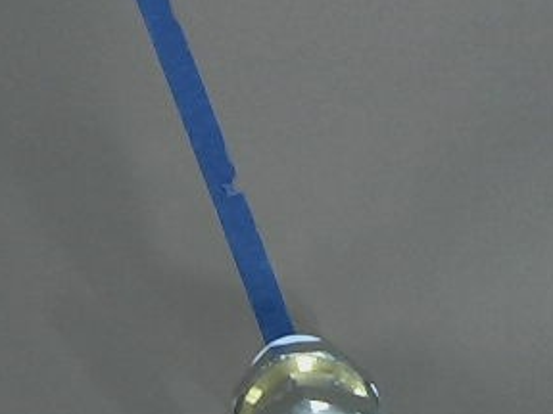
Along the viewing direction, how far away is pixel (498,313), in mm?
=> 280mm
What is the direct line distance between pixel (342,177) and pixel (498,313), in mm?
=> 65mm
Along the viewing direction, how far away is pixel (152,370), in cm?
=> 28.0cm
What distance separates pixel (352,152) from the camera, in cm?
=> 27.4cm
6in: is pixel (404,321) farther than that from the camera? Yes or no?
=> yes
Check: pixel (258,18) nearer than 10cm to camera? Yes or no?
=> no
